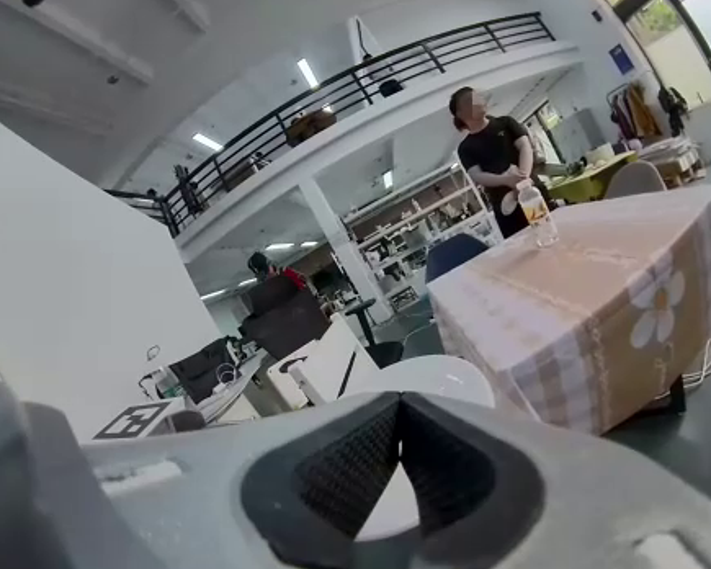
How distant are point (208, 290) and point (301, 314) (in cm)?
435.3

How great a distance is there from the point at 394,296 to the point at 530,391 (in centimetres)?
344.7

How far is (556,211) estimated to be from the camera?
2.520 ft

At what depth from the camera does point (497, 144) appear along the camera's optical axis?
120.4 centimetres

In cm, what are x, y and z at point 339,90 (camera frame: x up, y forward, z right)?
(293.3, 320.3, -35.2)

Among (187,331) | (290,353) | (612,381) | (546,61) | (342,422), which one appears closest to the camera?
(342,422)

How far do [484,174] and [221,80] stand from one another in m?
4.70

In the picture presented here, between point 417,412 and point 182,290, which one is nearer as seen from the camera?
point 417,412

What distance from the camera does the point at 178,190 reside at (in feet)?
12.56

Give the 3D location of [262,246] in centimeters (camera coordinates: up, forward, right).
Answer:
(80.1, 525.1, -200.8)

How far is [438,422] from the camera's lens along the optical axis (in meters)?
0.08

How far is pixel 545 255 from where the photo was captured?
49.9cm

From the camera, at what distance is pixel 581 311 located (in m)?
0.26

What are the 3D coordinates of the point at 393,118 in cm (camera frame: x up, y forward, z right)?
(227.2, 295.4, 44.9)

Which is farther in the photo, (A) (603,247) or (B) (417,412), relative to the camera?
(A) (603,247)

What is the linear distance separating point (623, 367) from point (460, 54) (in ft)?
15.22

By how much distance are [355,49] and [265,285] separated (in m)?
4.51

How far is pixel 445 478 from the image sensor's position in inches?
2.81

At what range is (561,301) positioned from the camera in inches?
12.35

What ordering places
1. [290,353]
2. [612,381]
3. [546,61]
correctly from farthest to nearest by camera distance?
[546,61] > [290,353] > [612,381]

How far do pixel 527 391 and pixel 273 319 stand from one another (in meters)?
1.32

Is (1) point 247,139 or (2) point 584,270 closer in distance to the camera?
(2) point 584,270

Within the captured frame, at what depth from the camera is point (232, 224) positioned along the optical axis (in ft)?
11.77
